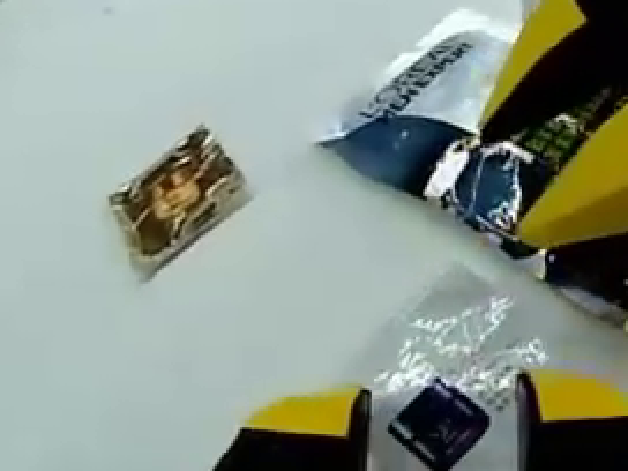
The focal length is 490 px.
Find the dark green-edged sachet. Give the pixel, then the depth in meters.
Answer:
(608, 262), 0.137 meters

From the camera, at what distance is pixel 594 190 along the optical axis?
3.52 inches

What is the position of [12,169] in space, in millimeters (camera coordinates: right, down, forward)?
(-222, -36, 304)

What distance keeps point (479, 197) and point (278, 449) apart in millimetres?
119

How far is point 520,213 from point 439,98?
70 mm

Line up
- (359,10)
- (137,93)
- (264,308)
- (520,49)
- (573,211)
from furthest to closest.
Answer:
1. (137,93)
2. (359,10)
3. (264,308)
4. (520,49)
5. (573,211)

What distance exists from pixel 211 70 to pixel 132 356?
17.9cm

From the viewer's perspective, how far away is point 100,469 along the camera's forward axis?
15.8 centimetres

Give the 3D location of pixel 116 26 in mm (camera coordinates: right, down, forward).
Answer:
(-189, -178, 393)

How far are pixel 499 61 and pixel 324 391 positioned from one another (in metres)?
0.16

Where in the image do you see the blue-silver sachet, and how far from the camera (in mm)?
(407, 93), 209 mm

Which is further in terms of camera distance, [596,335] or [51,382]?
[51,382]

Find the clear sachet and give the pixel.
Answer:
(453, 400)

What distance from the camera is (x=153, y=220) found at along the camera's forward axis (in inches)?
8.68

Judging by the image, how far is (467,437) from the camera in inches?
5.01

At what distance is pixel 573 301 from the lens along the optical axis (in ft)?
0.45

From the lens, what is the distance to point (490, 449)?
123 mm

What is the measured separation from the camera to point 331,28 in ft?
0.89

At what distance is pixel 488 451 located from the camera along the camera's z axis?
0.12m

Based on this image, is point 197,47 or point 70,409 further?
point 197,47
